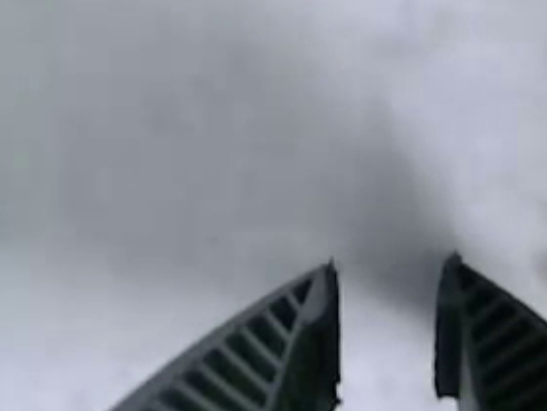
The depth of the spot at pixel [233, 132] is 12.8 cm.
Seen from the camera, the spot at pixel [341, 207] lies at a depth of 12.9 cm.
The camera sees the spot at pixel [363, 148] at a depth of 12.6 cm.
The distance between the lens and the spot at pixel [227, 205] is 13.2 cm.
